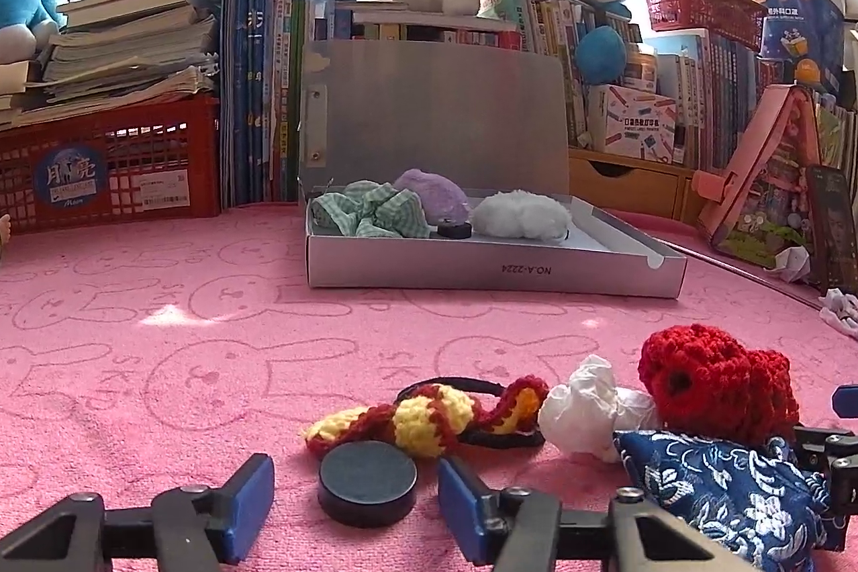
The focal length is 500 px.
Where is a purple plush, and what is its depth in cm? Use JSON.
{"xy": [445, 205], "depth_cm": 41.5}
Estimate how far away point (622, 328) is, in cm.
29.3
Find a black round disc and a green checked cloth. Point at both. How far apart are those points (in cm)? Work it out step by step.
Black round disc: pixel (366, 486), depth ~ 15.6 cm
Green checked cloth: pixel (366, 207), depth ~ 42.0 cm
Gap in the image plane ~ 16.5 cm
Depth gap = 42.0 - 15.6 = 26.4 cm
Straight-line distance = sqrt(gap in the image plane**2 + depth gap**2) = sqrt(16.5**2 + 26.4**2) = 31.1 cm
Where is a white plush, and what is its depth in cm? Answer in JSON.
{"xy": [509, 213], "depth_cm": 44.0}
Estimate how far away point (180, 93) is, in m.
0.452
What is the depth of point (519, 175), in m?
0.540
